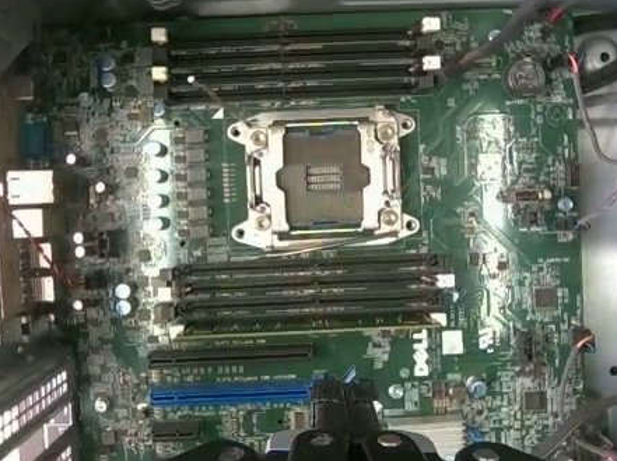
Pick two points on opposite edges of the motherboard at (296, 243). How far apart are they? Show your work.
True size: about 28.8 cm
Edge pixels: (57, 259), (573, 225)
Size in pixels = sqrt((573 - 57)^2 + (259 - 225)^2) = 517 px
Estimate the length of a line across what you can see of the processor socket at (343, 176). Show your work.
True size: about 8.3 cm
Edge pixels: (248, 182), (399, 174)
Size in pixels = sqrt((399 - 248)^2 + (182 - 174)^2) = 151 px
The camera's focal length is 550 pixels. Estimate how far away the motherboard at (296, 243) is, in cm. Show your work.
Distance from the camera = focal length * true size / size in pixels = 550 * 28.8 / 517 = 30.6 cm
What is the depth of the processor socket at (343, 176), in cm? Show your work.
Distance from the camera = focal length * true size / size in pixels = 550 * 8.3 / 151 = 30.2 cm
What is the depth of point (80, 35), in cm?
30.5
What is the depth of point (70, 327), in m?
0.31
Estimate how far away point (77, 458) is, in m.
0.30
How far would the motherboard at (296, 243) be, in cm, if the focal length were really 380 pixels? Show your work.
Distance from the camera = focal length * true size / size in pixels = 380 * 28.8 / 517 = 21.2 cm
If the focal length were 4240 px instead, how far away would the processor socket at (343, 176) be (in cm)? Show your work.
Distance from the camera = focal length * true size / size in pixels = 4240 * 8.3 / 151 = 233.1 cm
